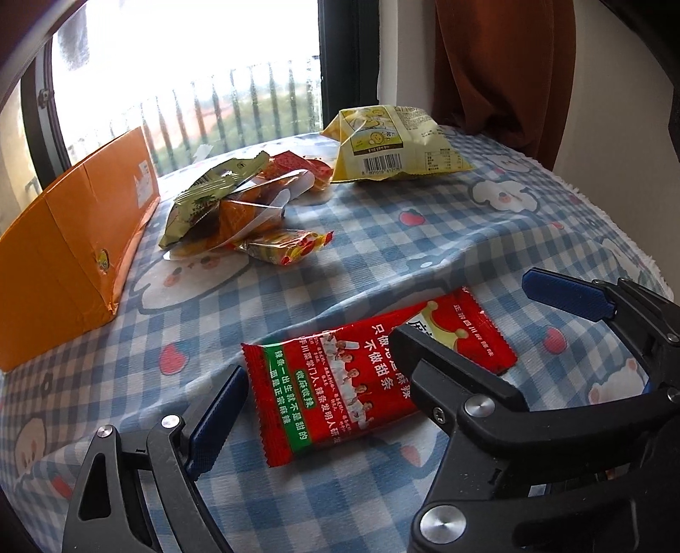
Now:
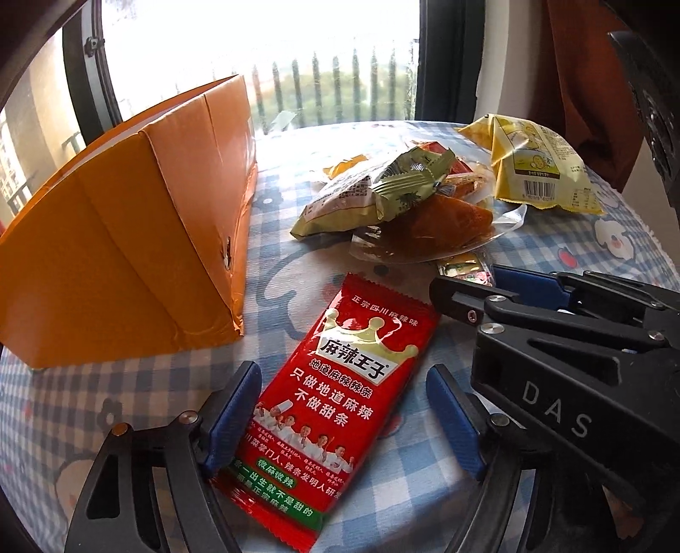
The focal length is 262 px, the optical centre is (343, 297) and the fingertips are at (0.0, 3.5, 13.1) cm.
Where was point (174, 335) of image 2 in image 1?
[77, 317]
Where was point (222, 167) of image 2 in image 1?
[100, 206]
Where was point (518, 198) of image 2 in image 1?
[357, 176]
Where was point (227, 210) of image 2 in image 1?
[109, 233]
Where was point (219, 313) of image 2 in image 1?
[94, 297]
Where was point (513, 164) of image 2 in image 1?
[351, 148]
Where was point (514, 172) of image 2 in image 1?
[352, 154]
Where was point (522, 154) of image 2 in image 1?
[359, 136]
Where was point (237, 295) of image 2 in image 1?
[116, 290]
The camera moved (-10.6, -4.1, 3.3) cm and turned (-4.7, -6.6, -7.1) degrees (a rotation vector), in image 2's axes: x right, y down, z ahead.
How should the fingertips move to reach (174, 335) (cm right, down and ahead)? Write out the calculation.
In image 1: (77, 317)
Lens distortion: too large to triangulate
Depth ~ 11.5 cm
Right of the camera ~ -8.8 cm
Down from the camera ~ 2.0 cm
From the fingertips = (right, down, depth) - fingertips = (-8.8, 2.0, 11.5) - (0.0, 3.5, 13.1) = (-8.8, -1.5, -1.6) cm
Would closing now pinch that exact spot? no
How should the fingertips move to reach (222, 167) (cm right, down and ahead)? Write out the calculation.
In image 1: (100, 206)
Lens distortion: too large to triangulate
Depth ~ 11.3 cm
Right of the camera ~ -6.3 cm
Down from the camera ~ -6.7 cm
From the fingertips = (right, down, depth) - fingertips = (-6.3, -6.7, 11.3) - (0.0, 3.5, 13.1) = (-6.3, -10.2, -1.8) cm
Would closing now pinch that exact spot? no
